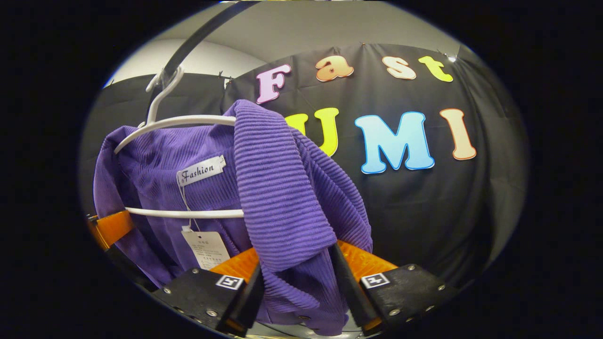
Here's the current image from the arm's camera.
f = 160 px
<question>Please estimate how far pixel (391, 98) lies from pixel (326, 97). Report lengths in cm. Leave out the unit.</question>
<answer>36.7</answer>
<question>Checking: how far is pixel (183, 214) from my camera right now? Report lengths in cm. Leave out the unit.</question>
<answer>12.9</answer>
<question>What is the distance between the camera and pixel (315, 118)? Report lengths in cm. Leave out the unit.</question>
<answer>78.9</answer>
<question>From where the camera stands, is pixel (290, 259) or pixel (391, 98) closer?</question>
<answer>pixel (290, 259)</answer>
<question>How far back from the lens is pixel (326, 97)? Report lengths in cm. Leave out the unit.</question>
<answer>74.8</answer>
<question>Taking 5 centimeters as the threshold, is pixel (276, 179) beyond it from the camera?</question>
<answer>yes</answer>
